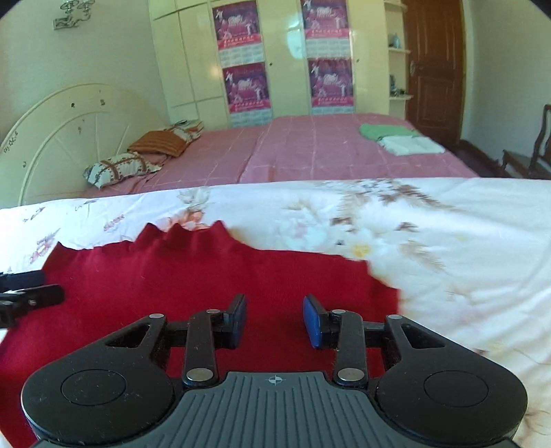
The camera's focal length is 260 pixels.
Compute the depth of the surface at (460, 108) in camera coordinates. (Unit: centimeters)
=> Around 209.4 cm.
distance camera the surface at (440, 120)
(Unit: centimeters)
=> Its depth is about 221.7 cm.
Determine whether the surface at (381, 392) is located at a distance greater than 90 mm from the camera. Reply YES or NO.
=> NO
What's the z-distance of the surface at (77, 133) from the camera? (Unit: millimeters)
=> 1022 mm.
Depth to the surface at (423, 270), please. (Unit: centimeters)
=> Close to 19.1 cm.
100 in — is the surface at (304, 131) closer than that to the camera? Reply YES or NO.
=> YES
